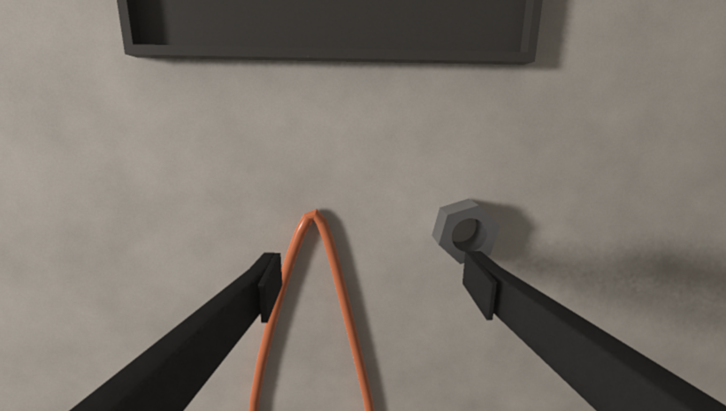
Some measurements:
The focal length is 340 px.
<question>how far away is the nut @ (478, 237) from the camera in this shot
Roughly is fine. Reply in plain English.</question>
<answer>The camera sees the nut @ (478, 237) at a depth of 21 centimeters.</answer>
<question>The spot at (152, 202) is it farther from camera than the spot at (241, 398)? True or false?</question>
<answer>False</answer>
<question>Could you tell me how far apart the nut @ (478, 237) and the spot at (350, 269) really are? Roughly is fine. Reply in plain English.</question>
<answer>Straight-line distance, the nut @ (478, 237) to the spot at (350, 269): 8 centimeters.</answer>
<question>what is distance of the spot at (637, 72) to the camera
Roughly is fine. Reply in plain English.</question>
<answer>The depth of the spot at (637, 72) is 20 centimeters.</answer>
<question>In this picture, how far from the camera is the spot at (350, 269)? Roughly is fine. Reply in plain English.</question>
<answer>The distance between the camera and the spot at (350, 269) comes out to 22 centimeters.</answer>
